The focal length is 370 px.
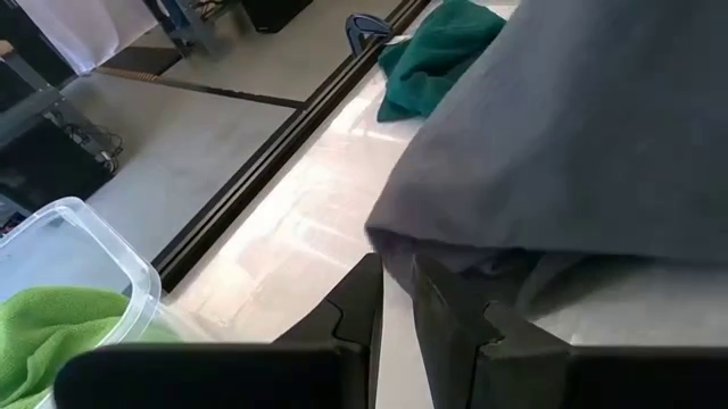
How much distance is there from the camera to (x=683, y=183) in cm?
21.0

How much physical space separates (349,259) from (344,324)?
0.982ft

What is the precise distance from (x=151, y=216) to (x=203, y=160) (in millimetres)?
457

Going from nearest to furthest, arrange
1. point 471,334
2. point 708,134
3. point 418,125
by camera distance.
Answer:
point 471,334, point 708,134, point 418,125

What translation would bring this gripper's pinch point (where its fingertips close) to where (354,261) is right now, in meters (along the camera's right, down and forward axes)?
(-0.022, 0.033, 0.248)

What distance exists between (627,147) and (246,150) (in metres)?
2.256

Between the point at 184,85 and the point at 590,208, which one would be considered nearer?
the point at 590,208

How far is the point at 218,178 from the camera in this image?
213.8cm

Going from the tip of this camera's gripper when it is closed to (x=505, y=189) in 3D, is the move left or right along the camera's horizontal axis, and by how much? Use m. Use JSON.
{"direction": "right", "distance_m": 0.076}

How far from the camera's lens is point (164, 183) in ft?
7.493

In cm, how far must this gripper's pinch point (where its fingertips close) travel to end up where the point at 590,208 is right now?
17.0

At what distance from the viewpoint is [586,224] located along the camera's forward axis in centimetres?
22.6

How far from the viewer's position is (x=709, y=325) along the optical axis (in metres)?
0.239

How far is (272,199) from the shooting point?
454 mm

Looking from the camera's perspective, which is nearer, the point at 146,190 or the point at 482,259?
the point at 482,259

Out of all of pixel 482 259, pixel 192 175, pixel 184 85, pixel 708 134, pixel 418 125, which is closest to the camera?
pixel 708 134

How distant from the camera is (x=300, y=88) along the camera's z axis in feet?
8.492

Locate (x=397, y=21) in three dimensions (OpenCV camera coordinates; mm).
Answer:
(54, -327, 641)

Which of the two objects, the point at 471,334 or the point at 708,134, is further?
the point at 708,134

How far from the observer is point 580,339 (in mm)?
256

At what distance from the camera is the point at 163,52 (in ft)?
12.560

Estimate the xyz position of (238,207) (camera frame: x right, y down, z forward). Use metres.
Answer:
(-0.158, -0.001, 0.455)

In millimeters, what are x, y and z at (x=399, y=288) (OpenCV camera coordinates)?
(29, 70, 324)

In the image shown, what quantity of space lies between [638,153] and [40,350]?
41.7cm

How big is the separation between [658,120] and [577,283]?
13.4cm

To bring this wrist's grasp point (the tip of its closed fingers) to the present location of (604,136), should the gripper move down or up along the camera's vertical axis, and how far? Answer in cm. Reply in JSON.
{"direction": "up", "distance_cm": 5.9}

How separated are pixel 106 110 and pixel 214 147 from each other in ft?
5.924
